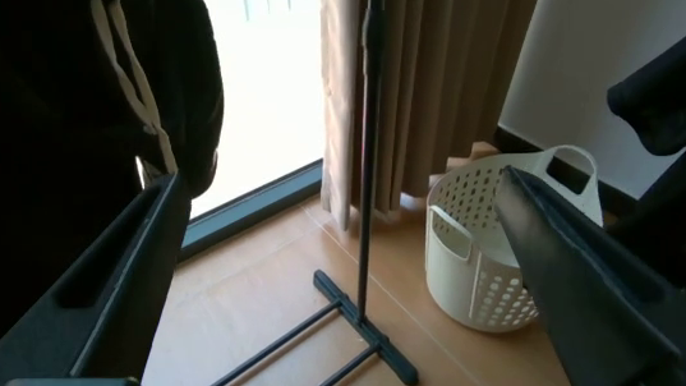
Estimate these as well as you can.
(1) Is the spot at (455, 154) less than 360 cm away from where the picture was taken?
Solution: yep
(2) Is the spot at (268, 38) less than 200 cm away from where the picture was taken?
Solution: yep
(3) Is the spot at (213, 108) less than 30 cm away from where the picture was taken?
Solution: nope
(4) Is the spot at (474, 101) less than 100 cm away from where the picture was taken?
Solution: nope
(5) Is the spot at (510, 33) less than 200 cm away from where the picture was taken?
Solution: yep
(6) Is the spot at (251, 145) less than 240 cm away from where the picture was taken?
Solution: yep
